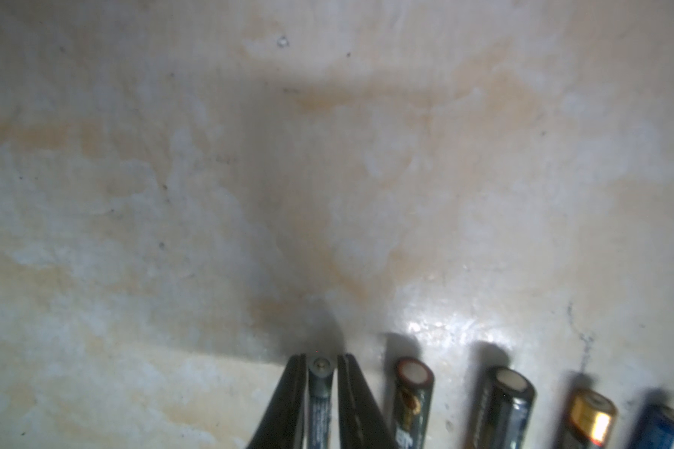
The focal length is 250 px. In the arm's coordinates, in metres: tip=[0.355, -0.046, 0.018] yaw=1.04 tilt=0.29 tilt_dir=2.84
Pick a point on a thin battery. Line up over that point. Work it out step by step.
Thin battery: pixel (320, 392)
Where the gripper would land: (329, 366)
Offset right in the image ≈ -0.004 m
Offset up in the image ≈ -0.006 m
Image right, in the arm's axes = (cos(yaw), sin(yaw)) = (cos(1.04), sin(1.04)) = (0.506, 0.862)
Image up, in the arm's axes = (-sin(yaw), cos(yaw)) = (-0.862, 0.506)
Move = offset right · image right + offset up · image up = -0.004 · (0.506, 0.862) + (-0.006) · (-0.862, 0.506) = (0.003, -0.006) m
Target = tip + move = (0.355, -0.046) + (0.003, -0.006) = (0.358, -0.052) m
Length of the move = √(0.003² + (-0.006)²) = 0.007 m
Lined up before moving (within 0.02 m)? 0.007 < 0.02, so yes
